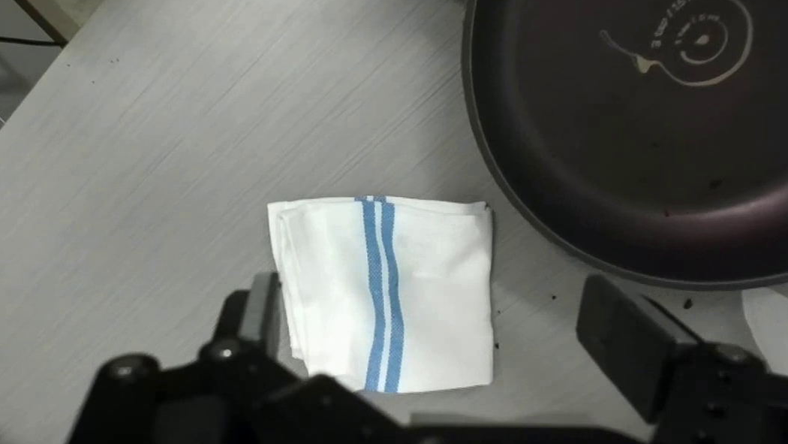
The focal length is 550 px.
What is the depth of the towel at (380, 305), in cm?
41.4
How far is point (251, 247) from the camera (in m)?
0.452
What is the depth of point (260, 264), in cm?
45.5
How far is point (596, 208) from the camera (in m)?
0.384
